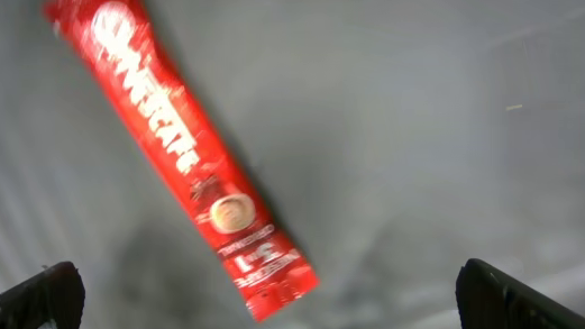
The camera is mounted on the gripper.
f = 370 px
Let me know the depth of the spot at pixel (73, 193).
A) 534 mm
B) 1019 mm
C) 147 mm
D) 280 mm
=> C
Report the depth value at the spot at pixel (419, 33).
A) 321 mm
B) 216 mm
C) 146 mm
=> C
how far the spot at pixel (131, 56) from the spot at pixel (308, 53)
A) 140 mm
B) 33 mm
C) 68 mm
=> C
